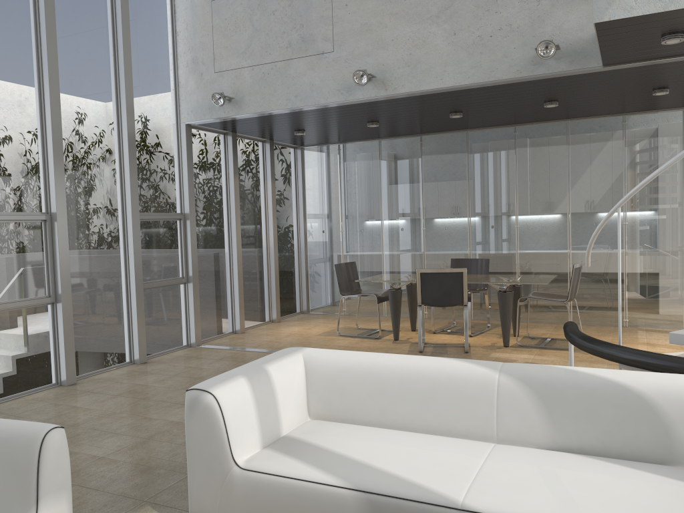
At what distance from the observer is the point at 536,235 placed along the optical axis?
26.2 feet

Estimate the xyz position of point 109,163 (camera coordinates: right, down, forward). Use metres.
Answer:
(-2.42, -0.97, 6.16)

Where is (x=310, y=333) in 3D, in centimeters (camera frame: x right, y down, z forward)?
(-42, 102, 784)

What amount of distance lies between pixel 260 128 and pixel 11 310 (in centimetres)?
372

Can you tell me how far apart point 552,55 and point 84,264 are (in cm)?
477

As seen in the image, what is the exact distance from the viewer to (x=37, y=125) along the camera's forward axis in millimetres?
5411

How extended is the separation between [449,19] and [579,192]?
3320mm

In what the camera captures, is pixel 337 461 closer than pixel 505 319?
Yes

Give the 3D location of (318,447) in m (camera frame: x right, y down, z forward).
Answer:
(-0.11, 0.89, 2.77)

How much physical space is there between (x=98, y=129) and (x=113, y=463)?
12.0ft

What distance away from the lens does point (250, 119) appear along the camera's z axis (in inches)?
275

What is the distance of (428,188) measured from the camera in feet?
28.2

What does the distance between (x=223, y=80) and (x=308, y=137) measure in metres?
1.97

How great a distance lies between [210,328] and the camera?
7619mm

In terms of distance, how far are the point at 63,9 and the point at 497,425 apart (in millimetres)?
5470

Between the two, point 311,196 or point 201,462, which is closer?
point 201,462

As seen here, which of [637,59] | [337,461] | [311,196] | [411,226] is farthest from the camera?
[311,196]

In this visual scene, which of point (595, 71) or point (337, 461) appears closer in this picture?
point (337, 461)

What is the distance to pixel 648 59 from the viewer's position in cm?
487

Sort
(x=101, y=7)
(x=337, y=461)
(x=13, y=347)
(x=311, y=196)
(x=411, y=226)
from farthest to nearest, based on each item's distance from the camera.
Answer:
(x=311, y=196), (x=411, y=226), (x=101, y=7), (x=13, y=347), (x=337, y=461)

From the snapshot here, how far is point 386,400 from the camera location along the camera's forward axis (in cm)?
304

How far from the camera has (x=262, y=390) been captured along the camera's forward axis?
9.62 ft

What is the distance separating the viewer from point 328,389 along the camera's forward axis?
3188mm
